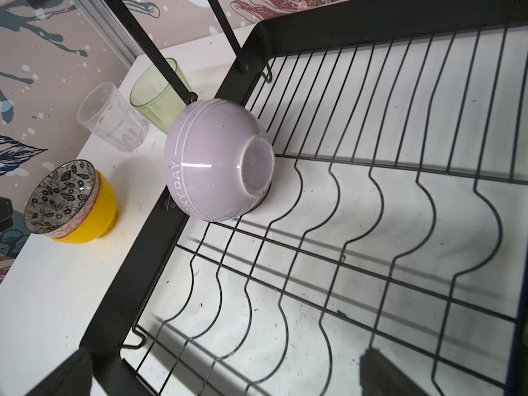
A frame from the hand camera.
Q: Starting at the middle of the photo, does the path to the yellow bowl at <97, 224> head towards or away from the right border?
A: Away from.
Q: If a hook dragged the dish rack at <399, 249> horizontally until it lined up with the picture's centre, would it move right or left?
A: Left.
